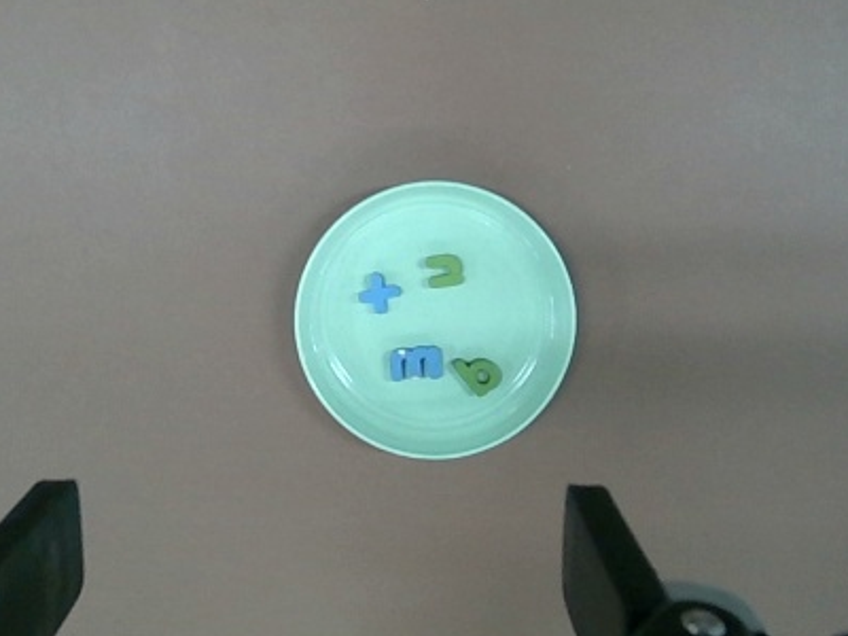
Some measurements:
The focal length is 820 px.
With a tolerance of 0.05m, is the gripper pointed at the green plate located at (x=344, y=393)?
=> No.
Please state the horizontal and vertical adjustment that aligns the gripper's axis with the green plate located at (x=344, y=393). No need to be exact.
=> It's 0.01m to the left and 0.10m down in the gripper's frame.
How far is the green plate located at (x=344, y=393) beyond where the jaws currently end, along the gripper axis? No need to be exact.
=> Something like 0.43m.
